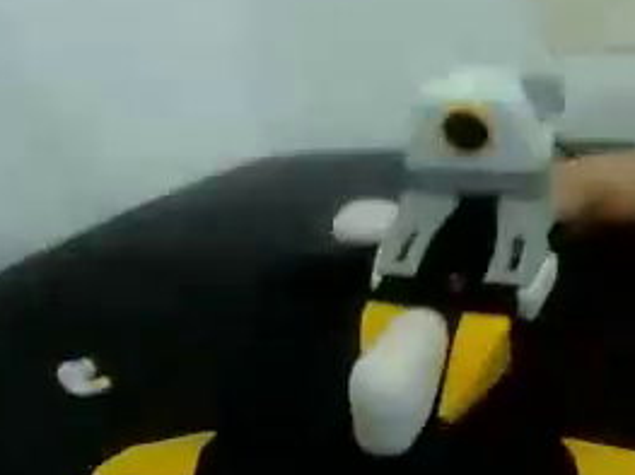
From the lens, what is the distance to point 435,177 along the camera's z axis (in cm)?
26.0

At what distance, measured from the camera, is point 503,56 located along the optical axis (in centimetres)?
75.8

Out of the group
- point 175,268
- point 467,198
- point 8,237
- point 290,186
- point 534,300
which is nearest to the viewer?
point 534,300

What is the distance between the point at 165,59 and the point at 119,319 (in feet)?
1.780

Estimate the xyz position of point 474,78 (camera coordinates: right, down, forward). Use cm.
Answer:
(7.5, -7.8, 23.2)

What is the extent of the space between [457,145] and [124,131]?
0.574 m

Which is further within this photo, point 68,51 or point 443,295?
point 68,51

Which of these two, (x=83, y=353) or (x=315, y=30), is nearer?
(x=83, y=353)

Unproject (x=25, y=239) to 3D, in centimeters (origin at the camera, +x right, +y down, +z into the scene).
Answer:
(-35.3, 0.7, 54.2)

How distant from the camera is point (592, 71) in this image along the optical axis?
0.697 meters

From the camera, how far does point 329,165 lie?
0.778 metres

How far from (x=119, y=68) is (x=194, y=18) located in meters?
0.195

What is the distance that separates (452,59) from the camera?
31.42 inches

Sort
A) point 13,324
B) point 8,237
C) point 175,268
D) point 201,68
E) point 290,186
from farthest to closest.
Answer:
point 201,68
point 290,186
point 8,237
point 175,268
point 13,324

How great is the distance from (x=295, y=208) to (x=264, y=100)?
504 mm

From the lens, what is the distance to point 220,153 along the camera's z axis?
0.880 meters

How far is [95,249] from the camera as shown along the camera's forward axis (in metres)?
0.503

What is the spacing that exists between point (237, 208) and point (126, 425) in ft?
1.289

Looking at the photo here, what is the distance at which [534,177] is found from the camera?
0.765 feet

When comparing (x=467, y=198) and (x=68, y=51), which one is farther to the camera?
(x=68, y=51)

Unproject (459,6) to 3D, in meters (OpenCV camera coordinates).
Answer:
(0.229, -0.385, 0.760)

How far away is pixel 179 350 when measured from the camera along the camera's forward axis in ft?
0.899

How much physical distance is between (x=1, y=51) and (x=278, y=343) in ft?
1.614
